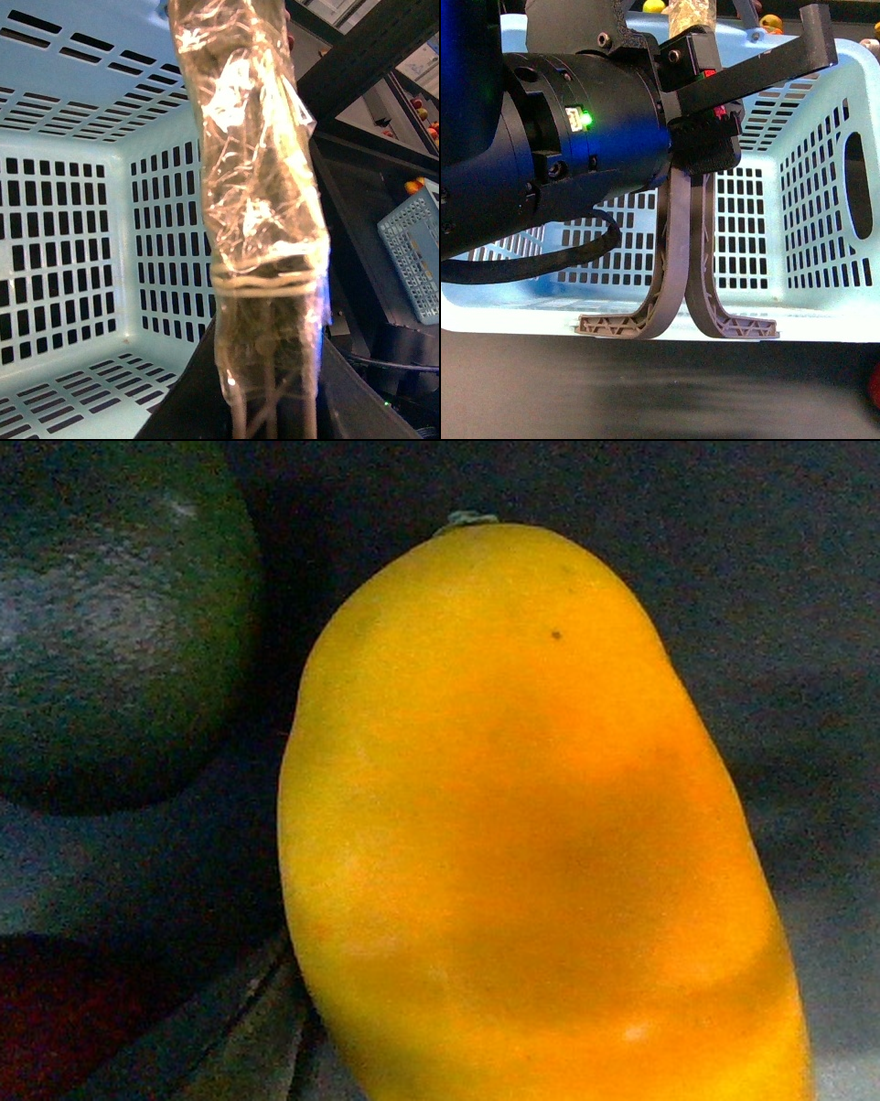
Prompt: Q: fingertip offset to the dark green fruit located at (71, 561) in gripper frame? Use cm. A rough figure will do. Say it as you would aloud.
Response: six centimetres to the left, five centimetres up and one centimetre forward

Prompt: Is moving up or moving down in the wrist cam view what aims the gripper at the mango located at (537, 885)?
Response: up

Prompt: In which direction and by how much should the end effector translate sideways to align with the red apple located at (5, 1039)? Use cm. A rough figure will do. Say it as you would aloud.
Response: seven centimetres to the left

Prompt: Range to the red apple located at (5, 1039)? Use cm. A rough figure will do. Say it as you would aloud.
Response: nine centimetres

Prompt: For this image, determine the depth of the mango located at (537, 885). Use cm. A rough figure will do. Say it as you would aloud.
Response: eight centimetres

